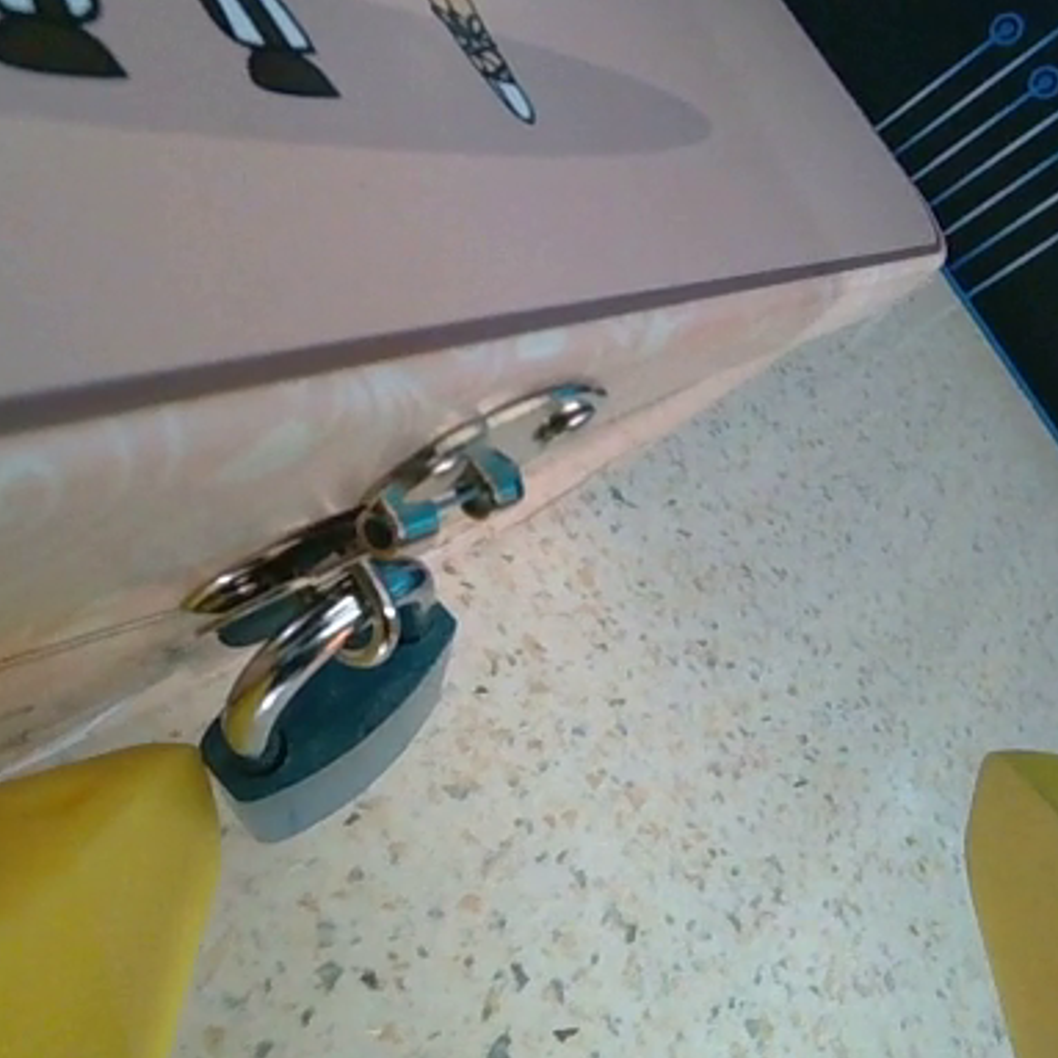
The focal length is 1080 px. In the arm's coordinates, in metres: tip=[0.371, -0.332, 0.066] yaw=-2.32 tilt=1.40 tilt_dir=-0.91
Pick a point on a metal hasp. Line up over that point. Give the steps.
Metal hasp: pixel (338, 611)
Spot straight below the gripper: (258, 978)
Offset right in the picture ≈ -0.032 m (measured parallel to the ground, though from here the point appears right of the landing spot)
Offset up in the picture ≈ 0.000 m
Picture right, in the arm's axes = (cos(yaw), sin(yaw)) = (cos(-2.32), sin(-2.32)) = (-0.681, -0.732)
Picture up, in the arm's axes = (-sin(yaw), cos(yaw)) = (0.732, -0.681)
Move = offset right × picture right + offset up × picture up = -0.032 × (-0.681, -0.732) + 0.000 × (0.732, -0.681) = (0.022, 0.023) m
New position = tip + move = (0.371, -0.332) + (0.022, 0.023) = (0.393, -0.309) m
Length of the move = √(0.022² + 0.023²) = 0.032 m
Lined up already (within 0.02 m)? 0.032 ≥ 0.02, so no
